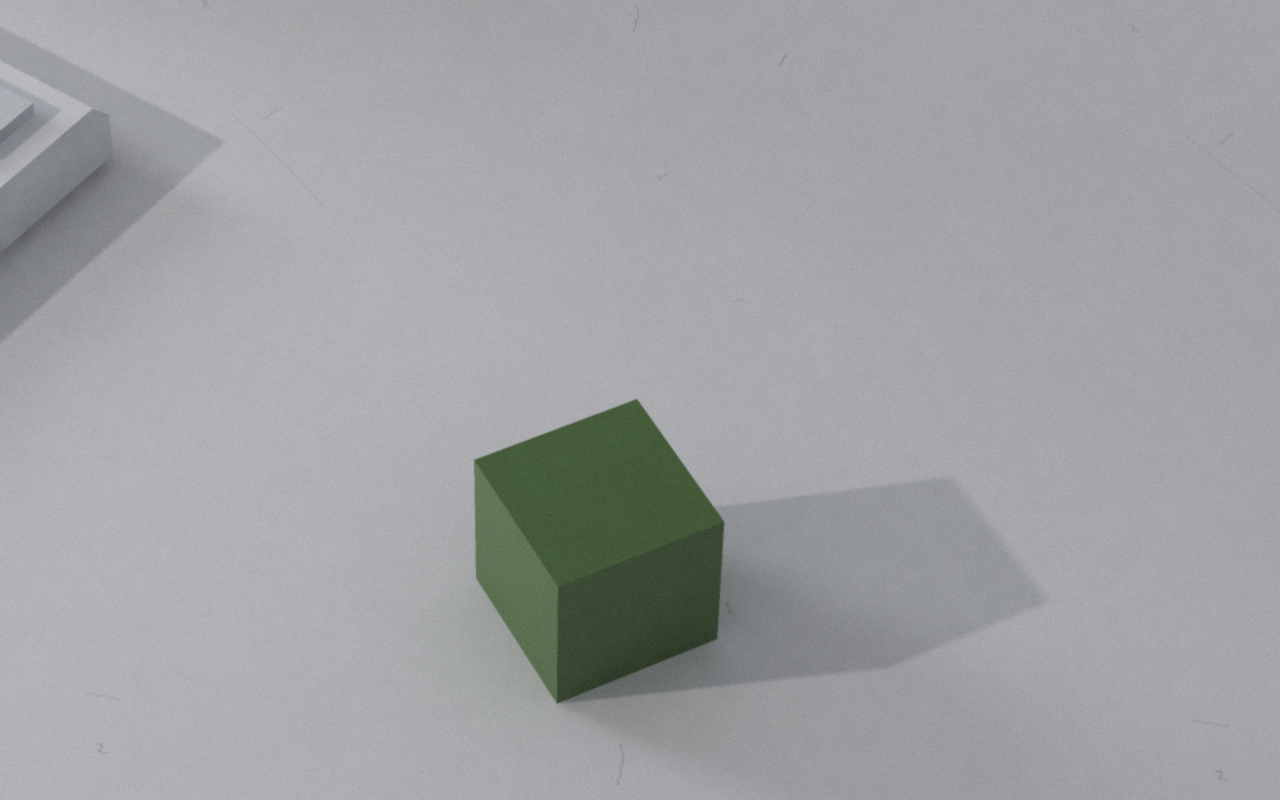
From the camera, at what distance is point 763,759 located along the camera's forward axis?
0.593 metres

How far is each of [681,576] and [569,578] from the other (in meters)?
0.022

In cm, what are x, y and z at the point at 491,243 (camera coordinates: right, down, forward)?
(-2.7, -2.9, 67.1)

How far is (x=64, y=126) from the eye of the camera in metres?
0.670

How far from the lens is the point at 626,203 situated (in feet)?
2.229

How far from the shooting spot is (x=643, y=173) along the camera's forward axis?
0.685m

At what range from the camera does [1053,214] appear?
68.0 cm

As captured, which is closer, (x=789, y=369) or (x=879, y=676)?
(x=879, y=676)

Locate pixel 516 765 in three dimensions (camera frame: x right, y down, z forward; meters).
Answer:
(-0.020, 0.059, 0.591)

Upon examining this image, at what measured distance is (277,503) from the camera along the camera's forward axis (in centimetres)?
62.8

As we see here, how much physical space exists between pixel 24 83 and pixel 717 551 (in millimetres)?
173

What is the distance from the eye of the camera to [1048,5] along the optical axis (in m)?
0.720

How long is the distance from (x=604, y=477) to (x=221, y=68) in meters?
0.152

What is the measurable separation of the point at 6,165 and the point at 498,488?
0.129 meters

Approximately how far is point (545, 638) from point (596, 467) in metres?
0.029

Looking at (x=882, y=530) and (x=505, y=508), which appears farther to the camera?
(x=882, y=530)

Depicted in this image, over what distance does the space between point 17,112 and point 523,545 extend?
0.478 feet

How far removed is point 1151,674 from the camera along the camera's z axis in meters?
0.607

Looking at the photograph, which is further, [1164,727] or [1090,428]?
[1090,428]

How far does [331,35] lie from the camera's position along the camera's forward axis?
0.709 metres

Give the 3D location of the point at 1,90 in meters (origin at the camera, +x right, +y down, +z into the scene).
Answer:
(-0.117, -0.057, 0.671)
